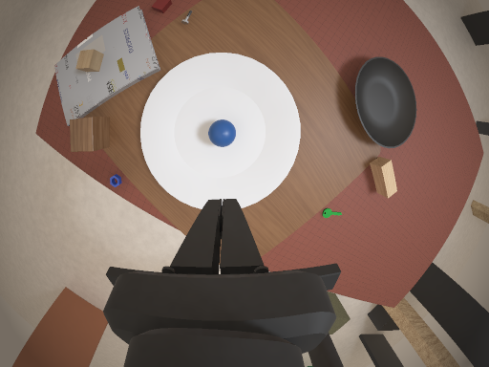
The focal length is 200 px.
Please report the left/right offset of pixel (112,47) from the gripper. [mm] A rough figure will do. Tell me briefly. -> Roughly 197 mm left.
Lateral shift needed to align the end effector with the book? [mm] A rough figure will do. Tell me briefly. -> Roughly 185 mm left for the book.
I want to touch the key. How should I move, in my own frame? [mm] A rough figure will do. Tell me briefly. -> 183 mm right, 139 mm down and 182 mm forward.
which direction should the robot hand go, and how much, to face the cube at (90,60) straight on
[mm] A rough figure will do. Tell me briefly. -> About 218 mm left and 150 mm up.
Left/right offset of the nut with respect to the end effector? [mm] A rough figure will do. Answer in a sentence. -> That's 213 mm left.
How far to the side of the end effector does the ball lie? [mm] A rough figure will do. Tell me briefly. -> Looks like 10 mm left.
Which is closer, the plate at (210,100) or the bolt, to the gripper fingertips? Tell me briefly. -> The plate.
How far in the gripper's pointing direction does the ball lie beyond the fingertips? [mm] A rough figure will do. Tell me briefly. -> 158 mm or so.
